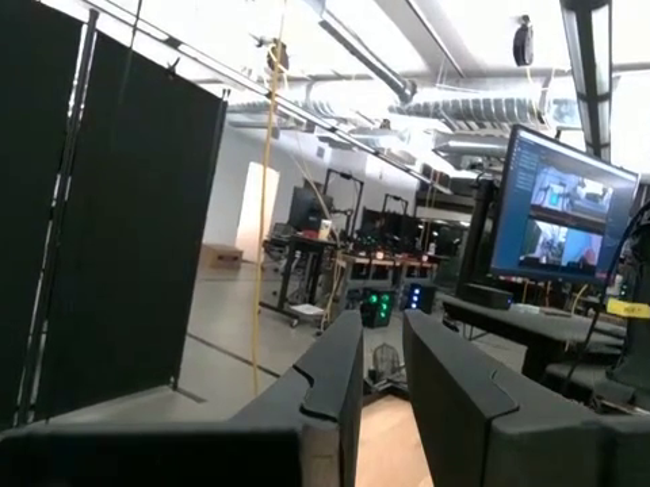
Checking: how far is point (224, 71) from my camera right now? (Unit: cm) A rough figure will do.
433
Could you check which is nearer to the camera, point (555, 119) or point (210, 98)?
point (210, 98)
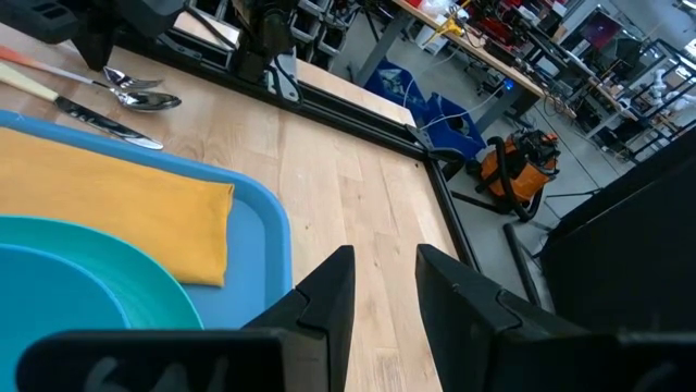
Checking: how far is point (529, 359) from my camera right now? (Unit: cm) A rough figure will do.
5
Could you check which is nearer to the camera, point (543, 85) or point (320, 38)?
point (320, 38)
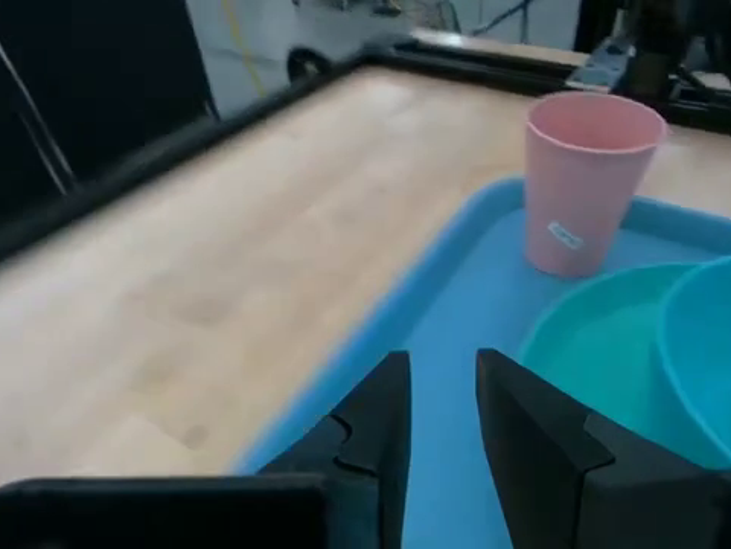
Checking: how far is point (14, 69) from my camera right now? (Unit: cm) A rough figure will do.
188
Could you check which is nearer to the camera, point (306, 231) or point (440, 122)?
point (306, 231)
